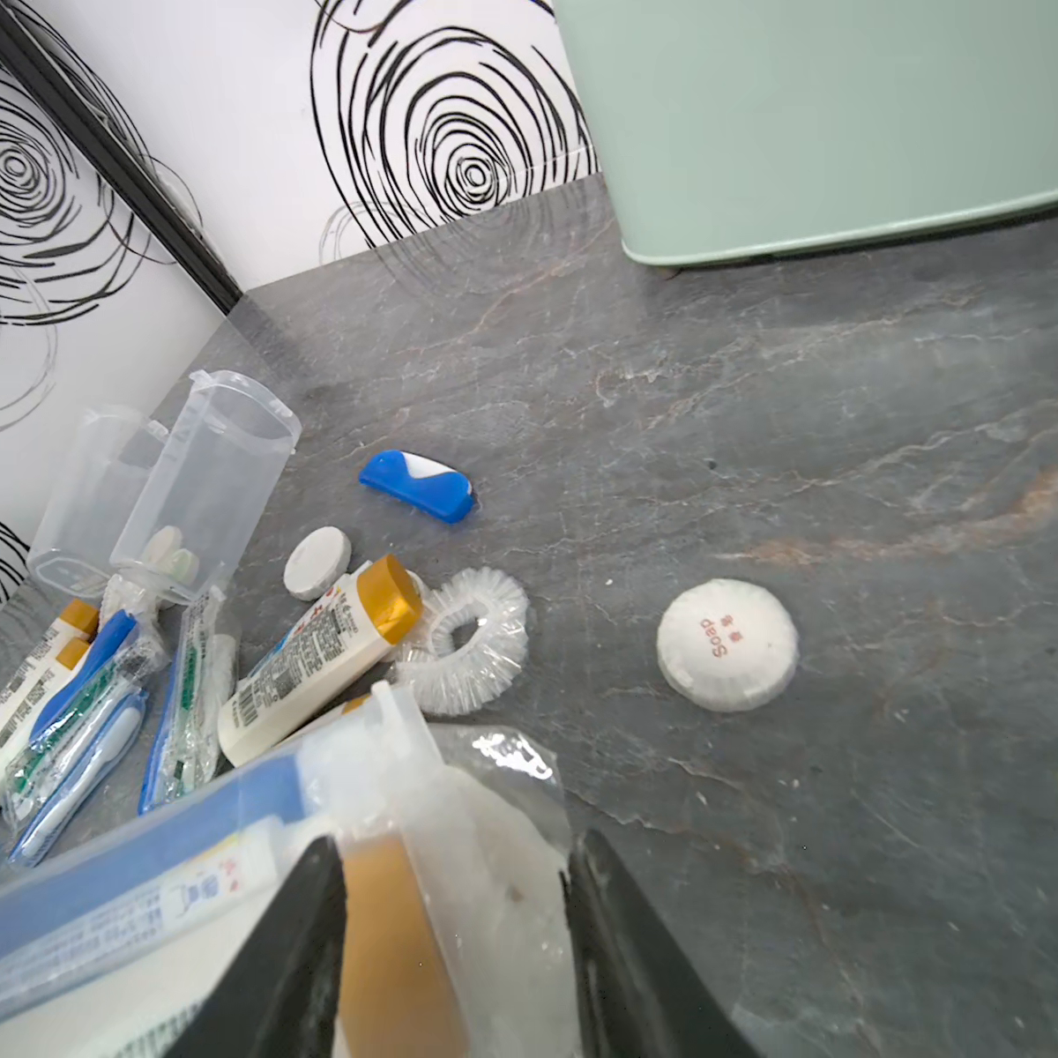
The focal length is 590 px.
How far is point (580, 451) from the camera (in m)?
0.309
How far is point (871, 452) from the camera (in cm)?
22.9
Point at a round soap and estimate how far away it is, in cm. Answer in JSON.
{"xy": [727, 629], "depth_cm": 20.8}
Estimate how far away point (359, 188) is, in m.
0.631
